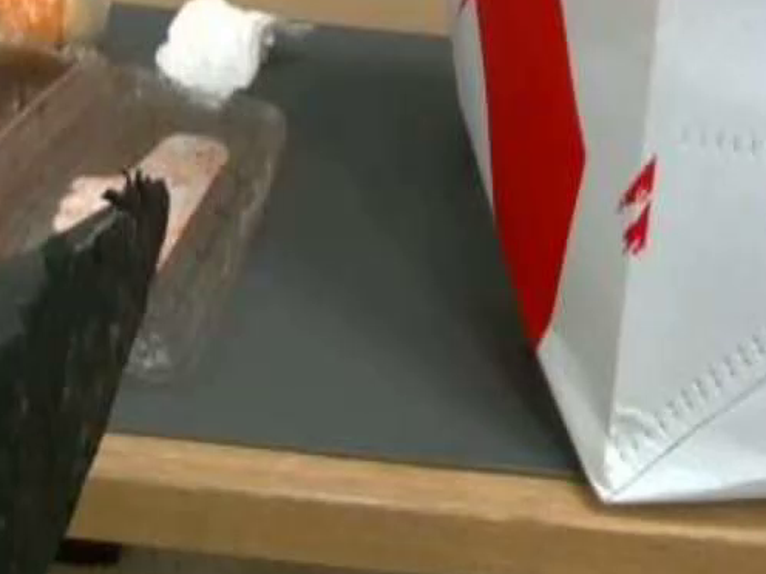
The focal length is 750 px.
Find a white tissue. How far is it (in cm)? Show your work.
Position in the image: (215, 45)
Opposite edges: (168, 27), (259, 65)
Span in pixels = sqrt((259 - 168)^2 + (65 - 27)^2) = 99 px
Actual span: about 7.0 cm
Depth = focal length * actual span / span in pixels = 750 * 7.0 / 99 = 53.0 cm
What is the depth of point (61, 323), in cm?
9.4
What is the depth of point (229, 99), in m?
0.441
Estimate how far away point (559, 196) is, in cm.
24.3
